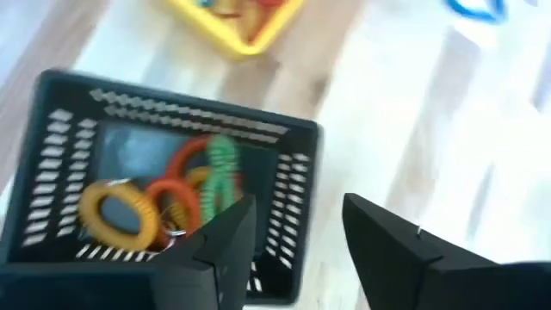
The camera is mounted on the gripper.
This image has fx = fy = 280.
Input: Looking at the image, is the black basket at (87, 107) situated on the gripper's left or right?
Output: left
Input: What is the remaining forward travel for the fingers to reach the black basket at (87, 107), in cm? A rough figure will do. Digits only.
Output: 7
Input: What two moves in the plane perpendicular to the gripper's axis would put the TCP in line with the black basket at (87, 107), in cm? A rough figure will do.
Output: 13 left, 3 up
